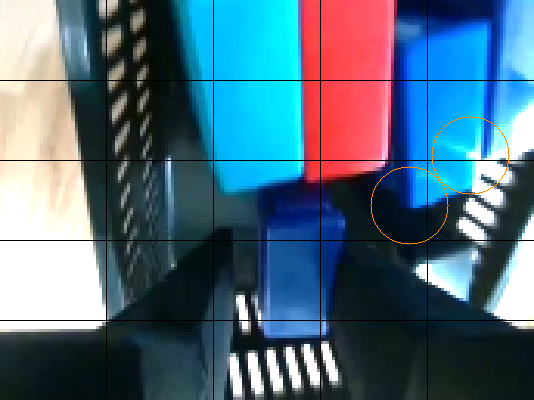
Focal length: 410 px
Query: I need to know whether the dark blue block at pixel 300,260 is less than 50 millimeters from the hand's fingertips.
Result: yes
